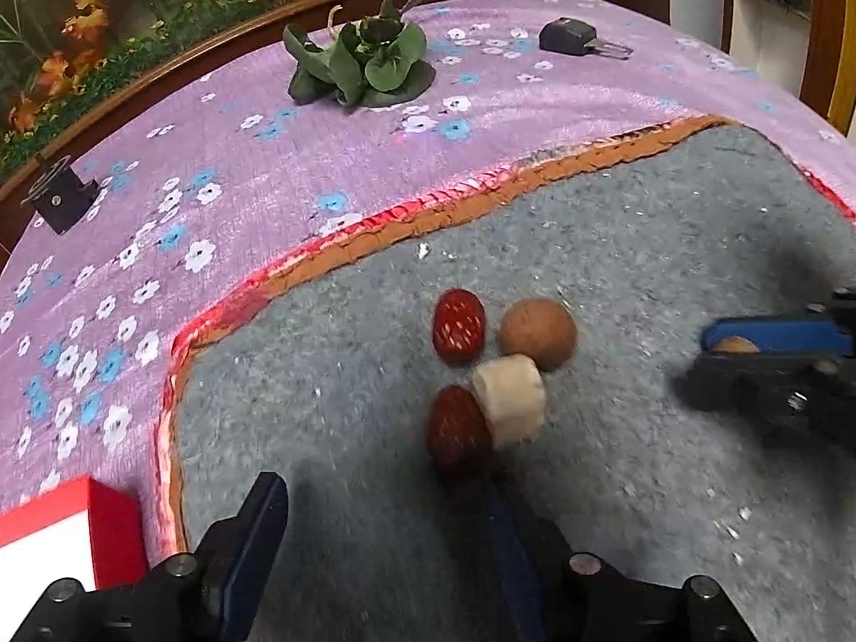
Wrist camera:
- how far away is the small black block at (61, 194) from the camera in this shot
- 31.9 centimeters
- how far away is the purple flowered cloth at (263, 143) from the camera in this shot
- 29.4 centimeters
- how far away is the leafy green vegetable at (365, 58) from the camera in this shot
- 27.4 centimeters
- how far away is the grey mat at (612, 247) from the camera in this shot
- 15.7 centimeters
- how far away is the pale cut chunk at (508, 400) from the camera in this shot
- 11.9 centimeters
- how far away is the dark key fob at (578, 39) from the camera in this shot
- 26.6 centimeters
